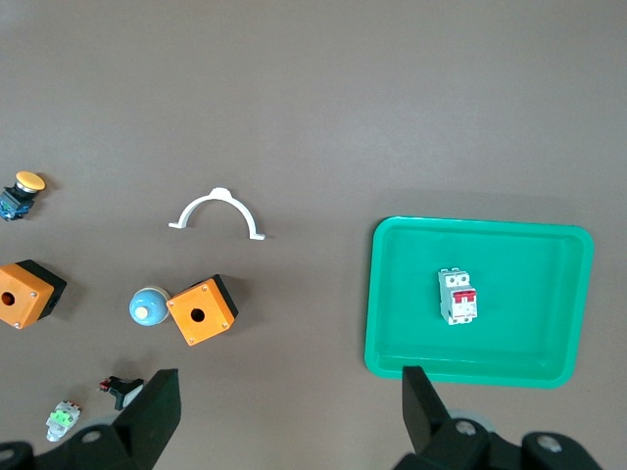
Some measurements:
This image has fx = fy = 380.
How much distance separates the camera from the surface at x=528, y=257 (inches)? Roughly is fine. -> 24
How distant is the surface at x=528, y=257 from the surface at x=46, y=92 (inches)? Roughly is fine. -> 32
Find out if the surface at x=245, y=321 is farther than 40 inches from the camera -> no
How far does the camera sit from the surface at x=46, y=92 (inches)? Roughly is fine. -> 23
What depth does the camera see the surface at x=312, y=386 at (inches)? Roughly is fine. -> 26
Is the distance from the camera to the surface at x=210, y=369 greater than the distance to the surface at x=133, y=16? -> yes
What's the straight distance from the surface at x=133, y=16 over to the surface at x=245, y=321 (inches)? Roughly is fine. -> 20
